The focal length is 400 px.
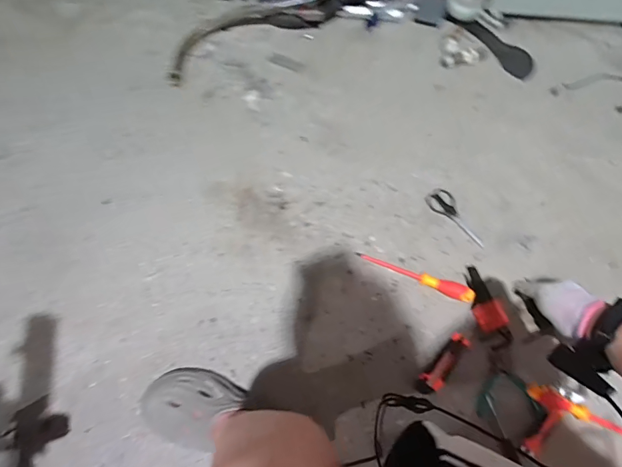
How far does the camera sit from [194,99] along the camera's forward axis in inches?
41.19

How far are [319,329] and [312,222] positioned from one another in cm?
23.7

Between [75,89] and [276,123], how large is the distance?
0.498m

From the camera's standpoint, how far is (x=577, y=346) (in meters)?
0.481

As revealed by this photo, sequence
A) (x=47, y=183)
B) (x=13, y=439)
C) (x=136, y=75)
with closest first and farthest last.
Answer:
(x=13, y=439) < (x=47, y=183) < (x=136, y=75)

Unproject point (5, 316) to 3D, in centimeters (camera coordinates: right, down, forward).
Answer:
(-67.1, 18.3, 90.1)

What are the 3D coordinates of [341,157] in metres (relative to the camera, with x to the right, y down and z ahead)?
(0.076, -0.183, 0.975)

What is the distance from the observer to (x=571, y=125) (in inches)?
37.71

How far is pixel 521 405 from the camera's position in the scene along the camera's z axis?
29.24 inches

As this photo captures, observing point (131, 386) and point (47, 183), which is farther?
point (47, 183)

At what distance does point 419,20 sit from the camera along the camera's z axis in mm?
1107

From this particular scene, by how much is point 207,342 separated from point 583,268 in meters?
0.815

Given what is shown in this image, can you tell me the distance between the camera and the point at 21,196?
890 millimetres

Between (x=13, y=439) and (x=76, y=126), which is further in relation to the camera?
(x=76, y=126)

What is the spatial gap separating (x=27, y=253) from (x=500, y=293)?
0.992 m

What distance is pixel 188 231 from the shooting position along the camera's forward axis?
94.8 cm

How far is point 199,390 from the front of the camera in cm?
70.6

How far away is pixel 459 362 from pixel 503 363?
8.5cm

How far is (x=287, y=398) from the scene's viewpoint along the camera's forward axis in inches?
36.65

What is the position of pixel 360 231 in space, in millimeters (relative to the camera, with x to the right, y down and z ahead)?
(111, -5, 892)

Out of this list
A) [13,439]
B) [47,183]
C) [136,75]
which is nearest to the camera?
[13,439]

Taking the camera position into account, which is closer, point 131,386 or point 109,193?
point 131,386

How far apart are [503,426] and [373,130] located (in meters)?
0.705
